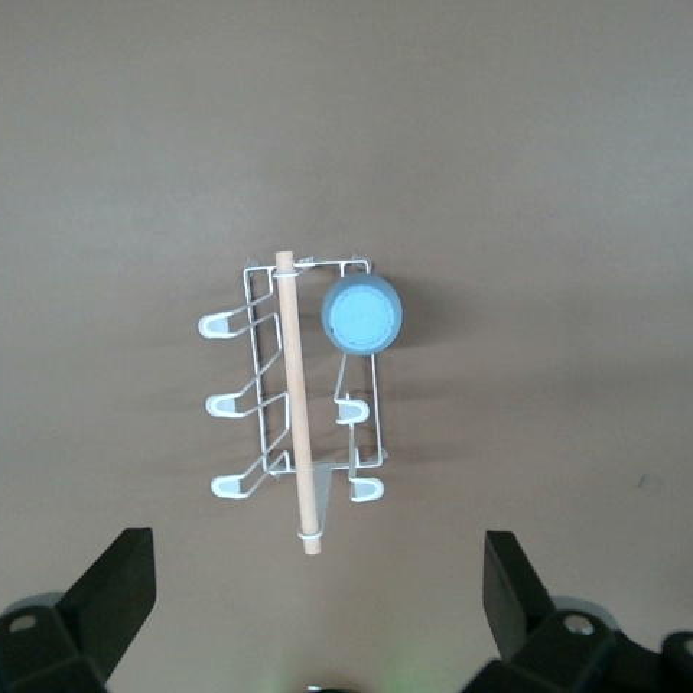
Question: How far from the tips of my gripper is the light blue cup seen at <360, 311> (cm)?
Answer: 29.3 cm

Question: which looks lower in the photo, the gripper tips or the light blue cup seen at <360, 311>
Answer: the gripper tips

